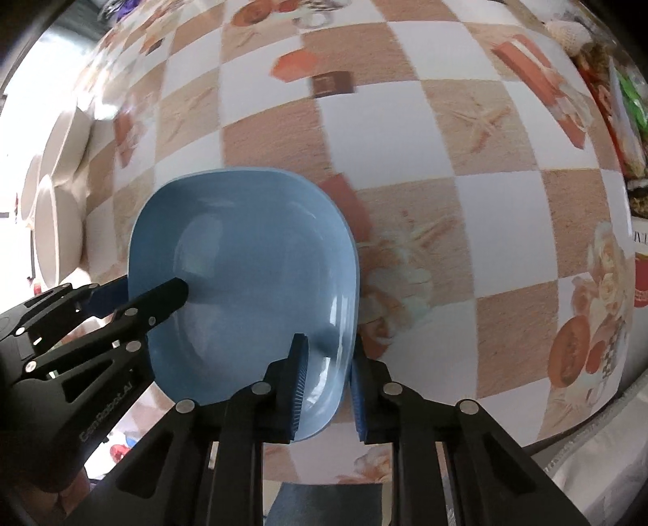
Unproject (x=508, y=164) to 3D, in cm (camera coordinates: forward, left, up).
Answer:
(11.0, -10.8, 6.7)

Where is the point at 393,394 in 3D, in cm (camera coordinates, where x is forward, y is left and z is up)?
(7.5, -2.2, -3.9)

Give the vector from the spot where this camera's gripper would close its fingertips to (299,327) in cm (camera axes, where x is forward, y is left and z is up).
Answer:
(0.7, 1.6, 0.9)

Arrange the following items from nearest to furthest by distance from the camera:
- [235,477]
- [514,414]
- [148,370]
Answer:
1. [235,477]
2. [148,370]
3. [514,414]

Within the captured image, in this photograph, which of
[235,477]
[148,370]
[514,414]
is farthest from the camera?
[514,414]

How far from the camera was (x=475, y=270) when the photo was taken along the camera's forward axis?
0.121m

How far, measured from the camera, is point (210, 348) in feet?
0.485

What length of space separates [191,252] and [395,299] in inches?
4.93

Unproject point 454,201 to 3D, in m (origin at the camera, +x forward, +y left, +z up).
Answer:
(0.120, -0.069, 0.041)

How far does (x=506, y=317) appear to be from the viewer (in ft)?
0.388

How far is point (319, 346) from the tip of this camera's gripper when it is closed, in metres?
0.007

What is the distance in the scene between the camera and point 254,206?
0.416ft

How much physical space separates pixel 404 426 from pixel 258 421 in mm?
44

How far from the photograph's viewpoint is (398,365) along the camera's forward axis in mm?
134

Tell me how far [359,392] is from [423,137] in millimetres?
133

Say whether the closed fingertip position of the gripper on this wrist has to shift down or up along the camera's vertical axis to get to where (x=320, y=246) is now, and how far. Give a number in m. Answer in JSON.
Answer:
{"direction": "up", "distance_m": 0.052}

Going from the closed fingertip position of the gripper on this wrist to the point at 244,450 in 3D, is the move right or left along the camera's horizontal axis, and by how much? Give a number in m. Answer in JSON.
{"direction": "left", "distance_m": 0.022}

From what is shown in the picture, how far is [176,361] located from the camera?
0.459 feet

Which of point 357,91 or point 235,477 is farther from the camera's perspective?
point 357,91

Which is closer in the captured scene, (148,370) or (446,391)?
(148,370)

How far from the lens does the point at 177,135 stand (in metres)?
0.151

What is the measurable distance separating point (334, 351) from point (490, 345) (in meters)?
0.092

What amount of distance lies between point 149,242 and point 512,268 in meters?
0.219

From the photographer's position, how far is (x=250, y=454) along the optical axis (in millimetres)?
51

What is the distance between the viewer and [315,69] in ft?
0.417

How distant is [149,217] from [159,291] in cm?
4.7
